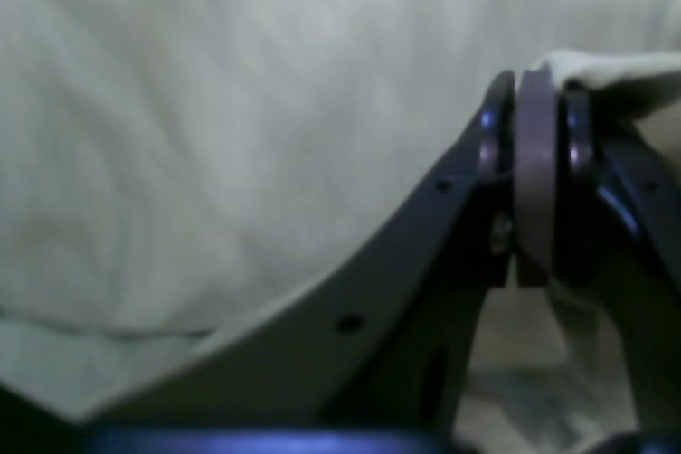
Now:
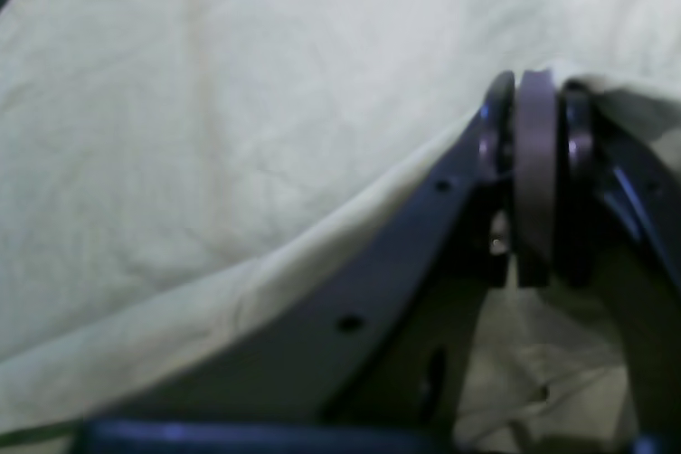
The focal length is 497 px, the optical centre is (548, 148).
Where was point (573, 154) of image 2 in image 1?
on the gripper
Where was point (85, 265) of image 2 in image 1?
out of view
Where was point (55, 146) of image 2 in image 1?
out of view
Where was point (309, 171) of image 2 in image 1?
out of view
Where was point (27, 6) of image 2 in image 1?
out of view
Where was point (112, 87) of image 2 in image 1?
out of view
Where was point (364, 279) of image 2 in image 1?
on the gripper
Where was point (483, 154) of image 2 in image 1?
on the gripper
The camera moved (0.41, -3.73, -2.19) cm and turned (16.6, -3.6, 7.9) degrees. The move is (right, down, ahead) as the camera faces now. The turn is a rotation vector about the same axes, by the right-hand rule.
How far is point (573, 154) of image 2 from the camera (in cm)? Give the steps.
In image 1: it moves with the camera, so can't triangulate
Estimated depth ≈ 9.2 cm
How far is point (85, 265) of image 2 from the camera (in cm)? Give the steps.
In image 1: out of view, so can't triangulate
Estimated depth ≈ 28.9 cm
